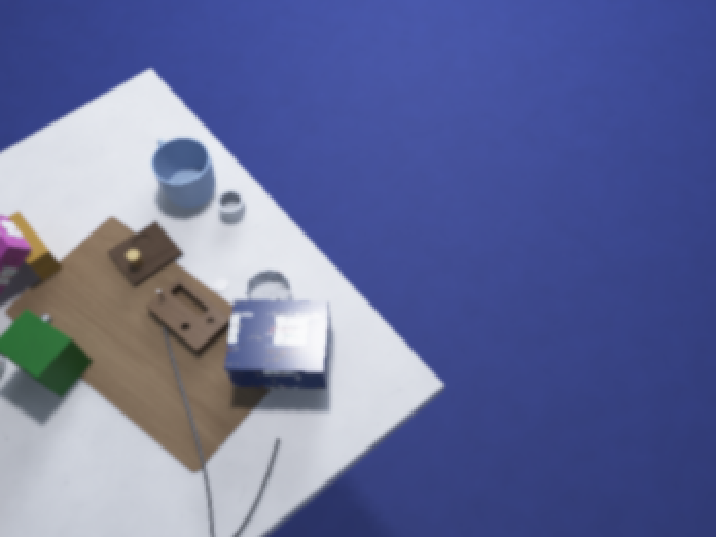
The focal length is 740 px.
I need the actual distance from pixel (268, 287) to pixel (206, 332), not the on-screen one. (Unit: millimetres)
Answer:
116 mm
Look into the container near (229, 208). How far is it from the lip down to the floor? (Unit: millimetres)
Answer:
25 mm
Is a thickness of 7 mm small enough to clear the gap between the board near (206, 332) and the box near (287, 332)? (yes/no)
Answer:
yes
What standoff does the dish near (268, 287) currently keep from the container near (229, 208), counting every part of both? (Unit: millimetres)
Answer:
118 mm
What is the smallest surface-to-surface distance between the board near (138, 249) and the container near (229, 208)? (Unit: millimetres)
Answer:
85 mm
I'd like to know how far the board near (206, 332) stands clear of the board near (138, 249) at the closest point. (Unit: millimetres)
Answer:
38 mm
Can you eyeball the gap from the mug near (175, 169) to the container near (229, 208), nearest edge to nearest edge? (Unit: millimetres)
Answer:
19 mm
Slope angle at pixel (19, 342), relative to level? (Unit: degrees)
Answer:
0°
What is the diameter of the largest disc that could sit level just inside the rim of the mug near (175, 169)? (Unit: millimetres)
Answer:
87 mm
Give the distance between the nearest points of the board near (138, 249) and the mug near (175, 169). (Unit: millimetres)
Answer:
41 mm
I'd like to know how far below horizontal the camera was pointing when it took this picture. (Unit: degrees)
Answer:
61°
